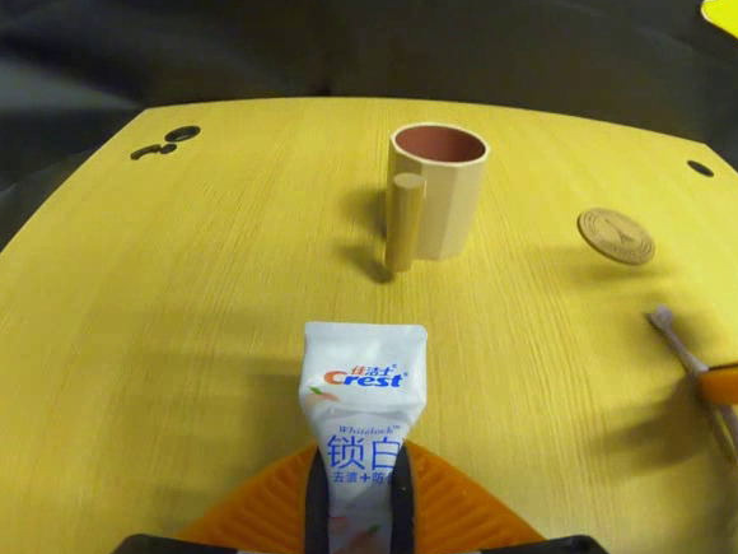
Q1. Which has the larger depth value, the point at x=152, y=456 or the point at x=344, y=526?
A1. the point at x=152, y=456

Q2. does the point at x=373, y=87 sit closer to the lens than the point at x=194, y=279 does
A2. no

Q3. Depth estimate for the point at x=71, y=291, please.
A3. 0.299 m

